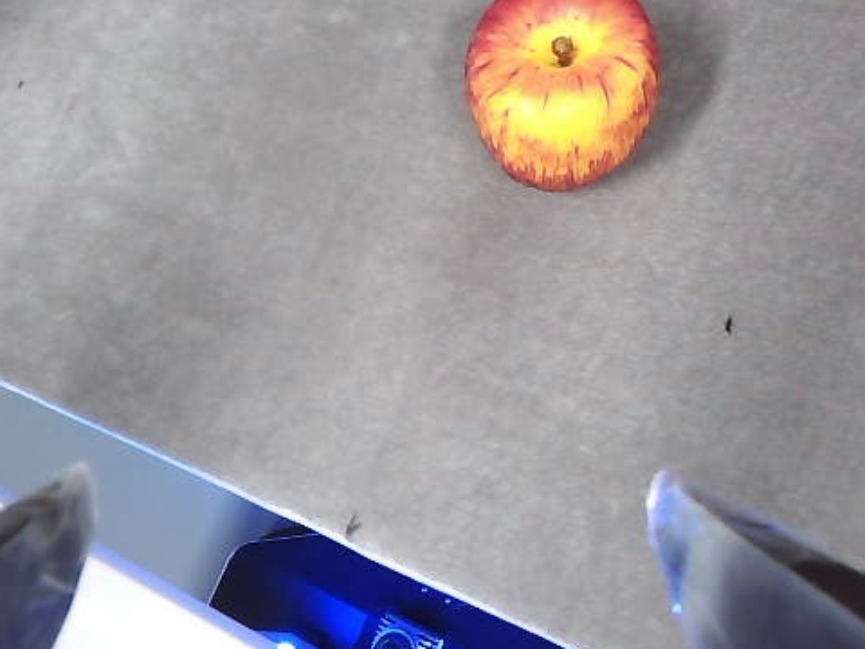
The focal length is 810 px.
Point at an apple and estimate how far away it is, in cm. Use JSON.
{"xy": [561, 82], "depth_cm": 27.6}
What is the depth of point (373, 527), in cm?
32.5
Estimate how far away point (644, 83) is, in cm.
27.6
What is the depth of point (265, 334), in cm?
36.6
